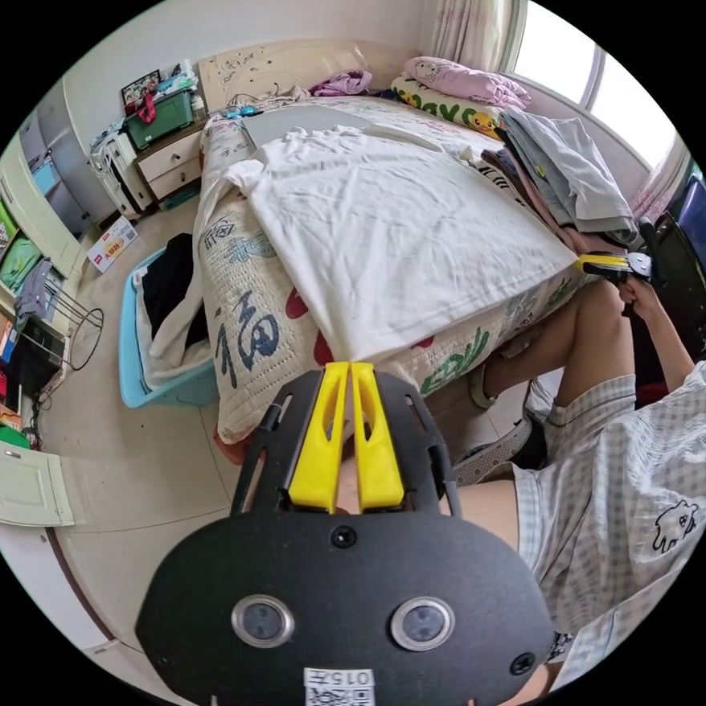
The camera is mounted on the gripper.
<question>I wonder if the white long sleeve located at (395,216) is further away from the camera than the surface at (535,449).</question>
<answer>No.</answer>
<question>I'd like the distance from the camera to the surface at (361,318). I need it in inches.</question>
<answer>8.8</answer>
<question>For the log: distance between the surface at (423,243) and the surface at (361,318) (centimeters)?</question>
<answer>15.2</answer>
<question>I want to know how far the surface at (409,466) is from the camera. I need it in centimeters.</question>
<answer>6.7</answer>
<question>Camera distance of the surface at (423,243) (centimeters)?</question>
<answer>27.5</answer>
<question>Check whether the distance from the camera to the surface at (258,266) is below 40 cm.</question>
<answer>Yes.</answer>
